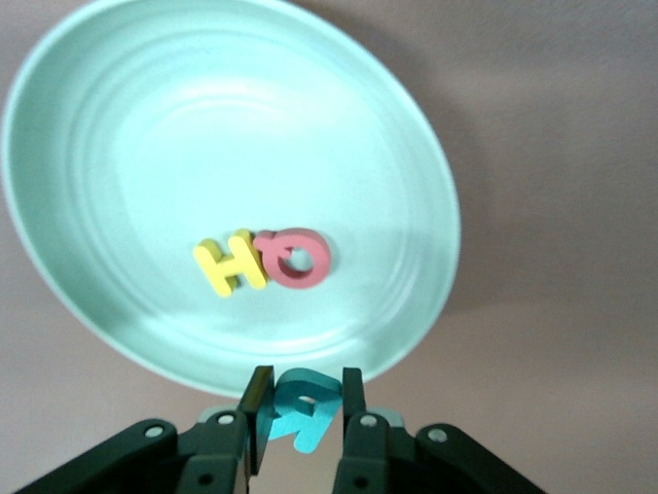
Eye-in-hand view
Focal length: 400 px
I need to know if the spot at (87, 27) is closer than 20 centimetres to the camera. Answer yes or no.
=> Yes.
Need the farther of the spot at (344, 392) and the mint plate at (432, 206) from the camera.
=> The mint plate at (432, 206) is further.
How far into the scene is the spot at (333, 320), counting from the camera?
=> Around 21.9 centimetres.
please estimate depth for the spot at (449, 200)
=> That's 15.1 centimetres.
What depth does the camera see the spot at (542, 242) at?
=> Looks like 19.0 centimetres.
